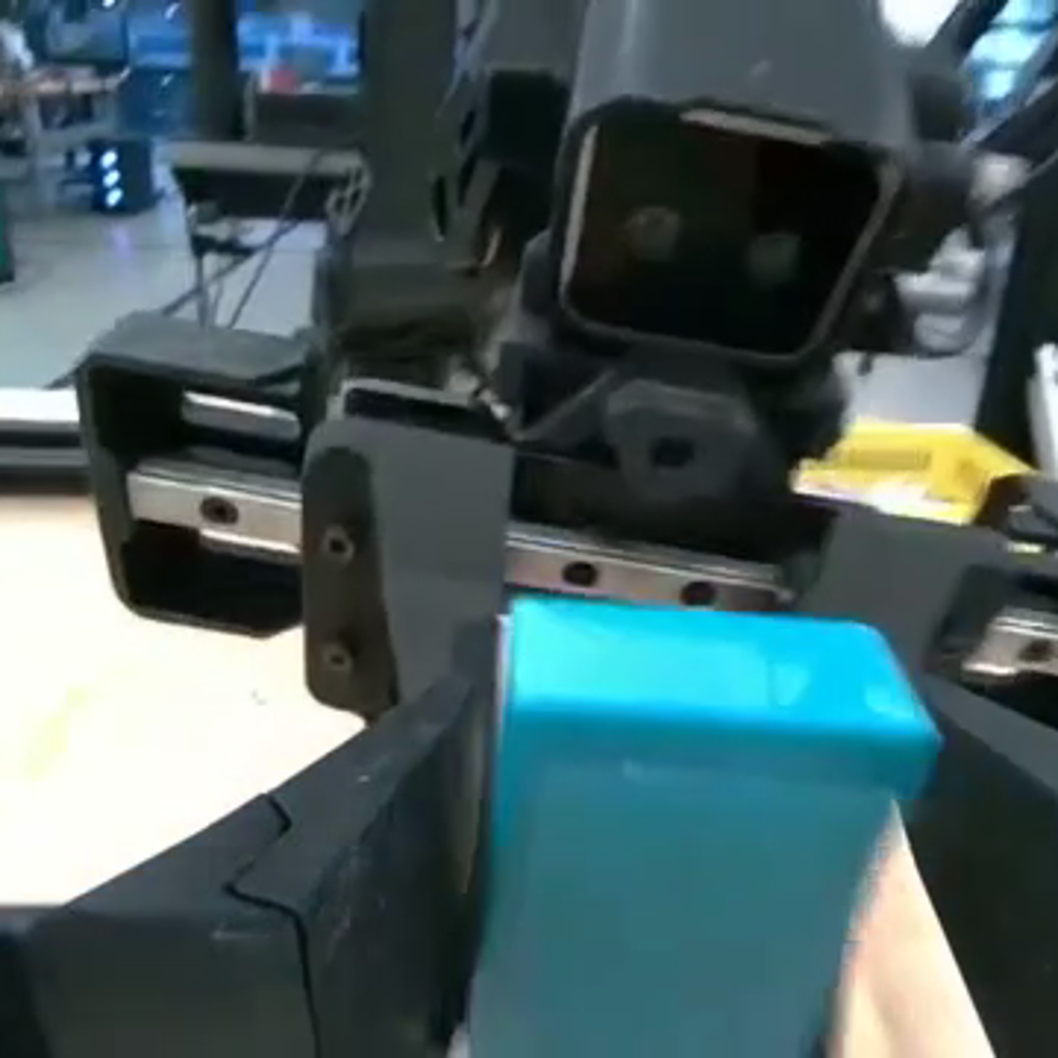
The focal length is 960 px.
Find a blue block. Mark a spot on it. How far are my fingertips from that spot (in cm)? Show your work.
Where the fingertips would meet: pixel (680, 705), depth ≈ 11.0 cm
Blue block: pixel (718, 736), depth ≈ 8.1 cm
Forward = object depth − fingertip depth = 8.1 − 11.0 = -2.9 cm
Right of the fingertips ≈ 0.1 cm
Down from the fingertips ≈ -0.2 cm
Distance = √(forward² + right² + down²) = √((-2.9)² + 0.1² + (-0.2)²) = 2.9 cm
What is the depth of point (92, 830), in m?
0.305
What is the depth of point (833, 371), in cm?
15.7
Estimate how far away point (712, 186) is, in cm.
13.1
